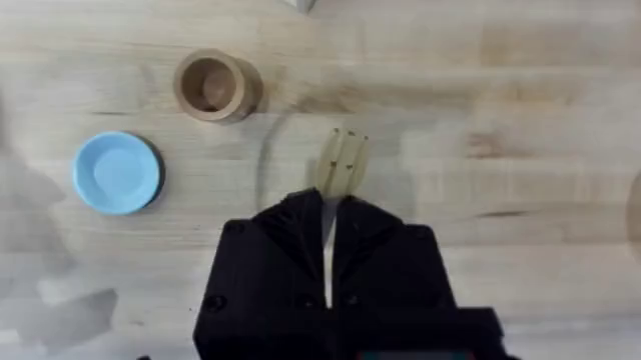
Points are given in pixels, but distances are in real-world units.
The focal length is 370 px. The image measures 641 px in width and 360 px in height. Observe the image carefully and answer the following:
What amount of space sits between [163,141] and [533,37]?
1.248 ft

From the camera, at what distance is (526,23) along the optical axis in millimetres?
365

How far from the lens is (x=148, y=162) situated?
348 mm

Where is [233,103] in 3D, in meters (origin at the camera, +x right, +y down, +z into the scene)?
(-0.075, -0.059, 0.300)

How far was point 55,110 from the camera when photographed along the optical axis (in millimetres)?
344

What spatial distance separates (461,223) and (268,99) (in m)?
0.234

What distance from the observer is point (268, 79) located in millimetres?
355

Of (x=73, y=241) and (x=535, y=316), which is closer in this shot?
(x=73, y=241)

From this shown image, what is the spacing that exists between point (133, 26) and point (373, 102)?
23.7cm

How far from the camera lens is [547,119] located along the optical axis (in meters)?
0.377

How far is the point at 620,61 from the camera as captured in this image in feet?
1.231

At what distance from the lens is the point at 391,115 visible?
1.200 feet

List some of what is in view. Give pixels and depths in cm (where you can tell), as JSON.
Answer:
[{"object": "wooden fork", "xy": [341, 164]}, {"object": "brown container", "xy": [208, 85], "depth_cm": 33.8}]

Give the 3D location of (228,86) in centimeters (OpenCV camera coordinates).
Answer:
(-8.7, -8.0, 33.1)

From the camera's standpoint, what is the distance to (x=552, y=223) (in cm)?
38.8

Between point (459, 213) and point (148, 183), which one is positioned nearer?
point (148, 183)

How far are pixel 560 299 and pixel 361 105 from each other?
0.991ft

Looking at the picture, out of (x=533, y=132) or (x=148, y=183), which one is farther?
(x=533, y=132)
